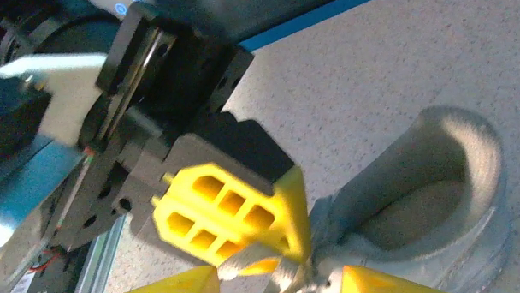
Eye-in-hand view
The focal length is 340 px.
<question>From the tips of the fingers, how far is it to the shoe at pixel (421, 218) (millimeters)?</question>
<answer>157</answer>
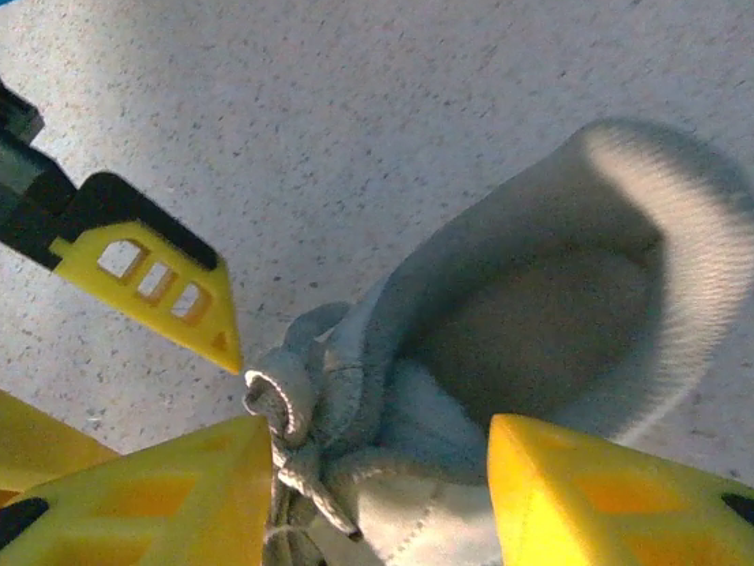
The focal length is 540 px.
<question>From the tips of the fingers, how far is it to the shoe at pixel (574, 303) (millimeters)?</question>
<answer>146</answer>
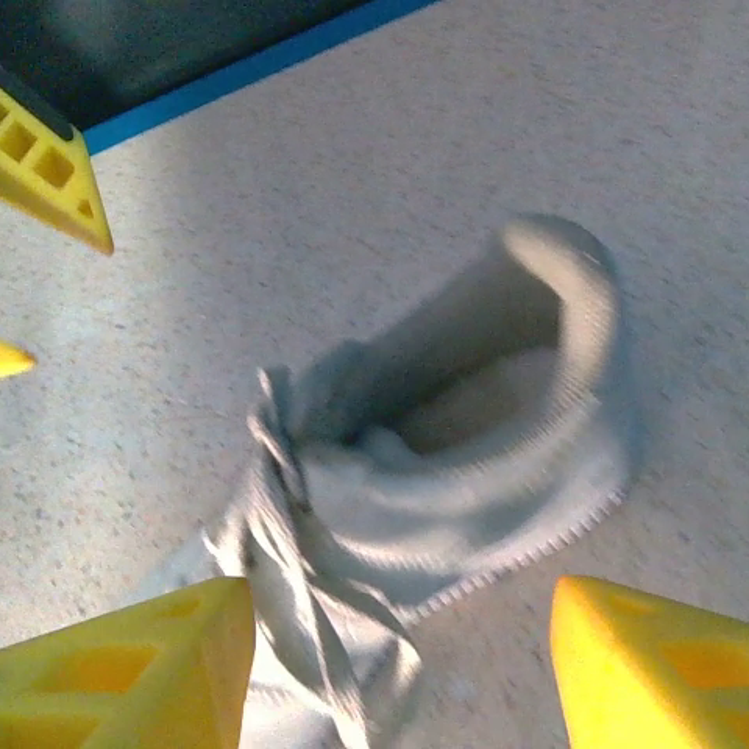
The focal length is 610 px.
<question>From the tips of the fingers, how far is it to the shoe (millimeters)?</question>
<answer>74</answer>
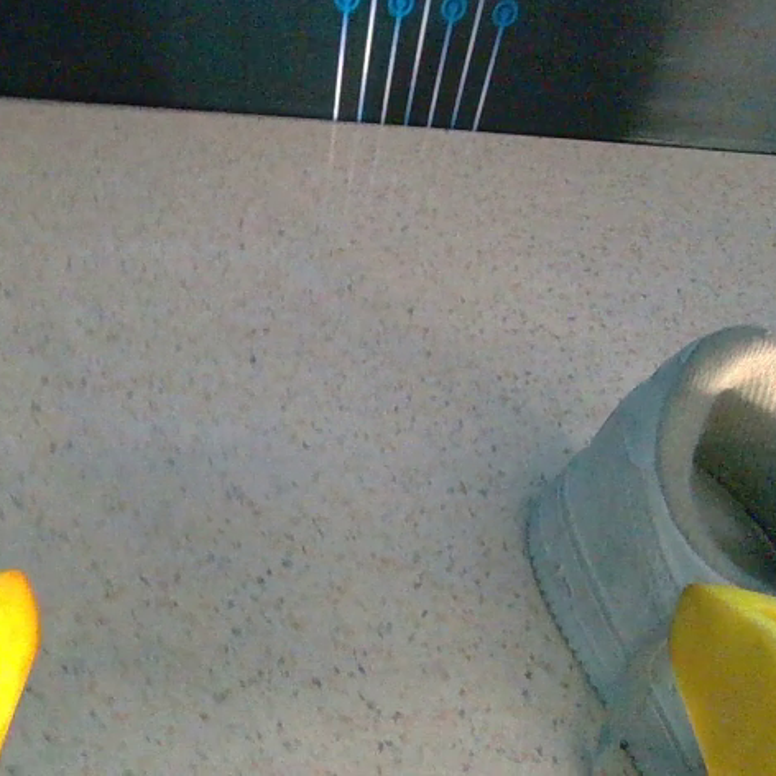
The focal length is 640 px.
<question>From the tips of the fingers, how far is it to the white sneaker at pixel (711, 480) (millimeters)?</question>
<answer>202</answer>
